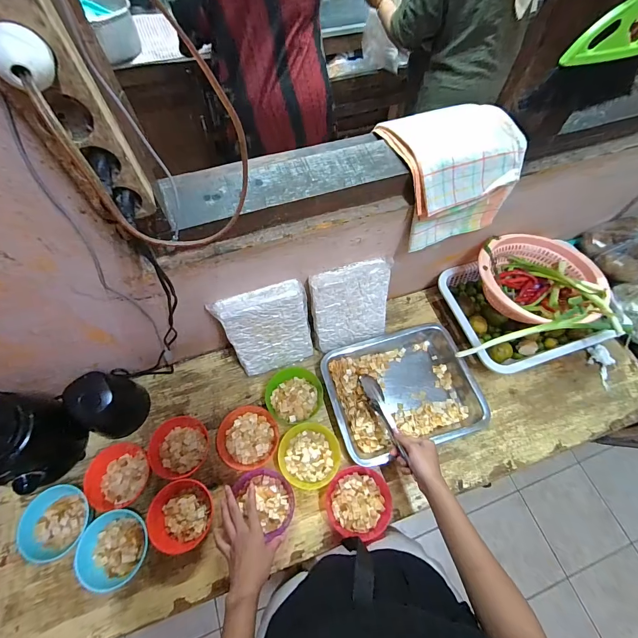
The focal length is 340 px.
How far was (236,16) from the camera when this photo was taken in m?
0.874

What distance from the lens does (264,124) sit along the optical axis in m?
1.028

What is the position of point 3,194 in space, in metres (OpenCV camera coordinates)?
(-0.304, -0.120, 0.323)

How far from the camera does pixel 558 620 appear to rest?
110.0cm

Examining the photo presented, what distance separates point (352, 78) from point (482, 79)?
21.38 inches

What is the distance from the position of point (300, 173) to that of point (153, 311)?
32.3cm

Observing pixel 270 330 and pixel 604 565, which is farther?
pixel 604 565

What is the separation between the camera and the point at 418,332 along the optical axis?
801mm

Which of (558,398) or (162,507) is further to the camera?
(558,398)

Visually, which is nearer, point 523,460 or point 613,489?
point 523,460

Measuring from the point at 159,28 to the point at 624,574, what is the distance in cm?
247.7

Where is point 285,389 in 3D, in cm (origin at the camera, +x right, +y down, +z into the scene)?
(-6.9, 14.8, 70.4)

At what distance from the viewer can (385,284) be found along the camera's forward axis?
666mm

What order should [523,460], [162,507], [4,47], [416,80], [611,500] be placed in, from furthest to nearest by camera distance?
[611,500] > [416,80] > [523,460] > [162,507] > [4,47]

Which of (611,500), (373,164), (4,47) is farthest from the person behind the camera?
(611,500)

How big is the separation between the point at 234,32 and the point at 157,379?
924 millimetres

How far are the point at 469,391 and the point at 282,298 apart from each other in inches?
17.63

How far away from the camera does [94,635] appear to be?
532mm

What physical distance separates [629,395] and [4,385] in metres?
1.247

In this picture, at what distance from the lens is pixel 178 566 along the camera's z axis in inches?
22.83

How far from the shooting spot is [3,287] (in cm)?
42.3

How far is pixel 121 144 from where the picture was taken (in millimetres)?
309

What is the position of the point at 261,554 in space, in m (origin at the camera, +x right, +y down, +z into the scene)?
(-0.087, 0.353, 0.504)
